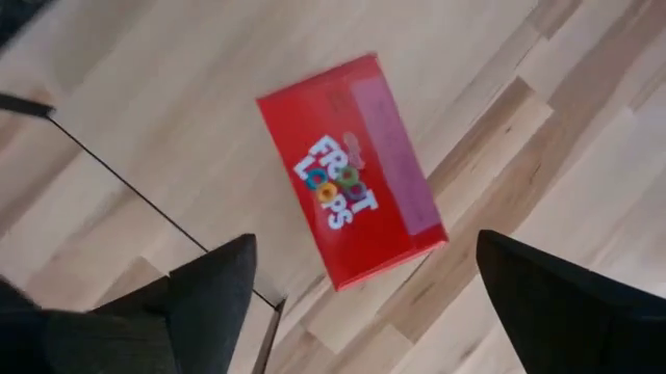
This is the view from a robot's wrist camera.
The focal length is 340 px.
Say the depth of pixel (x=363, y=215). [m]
0.112 m.
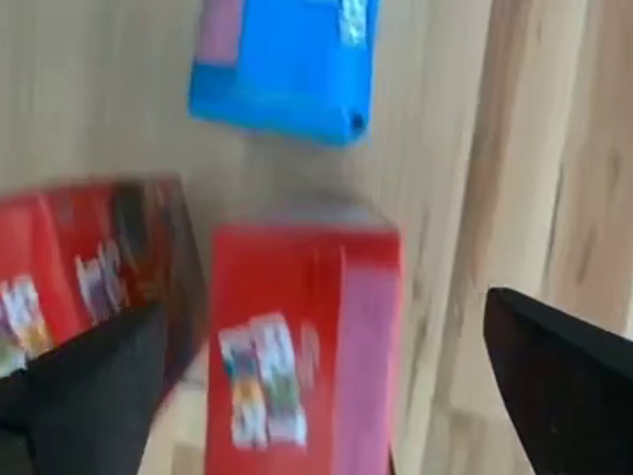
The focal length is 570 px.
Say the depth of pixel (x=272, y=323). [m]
0.127 m.
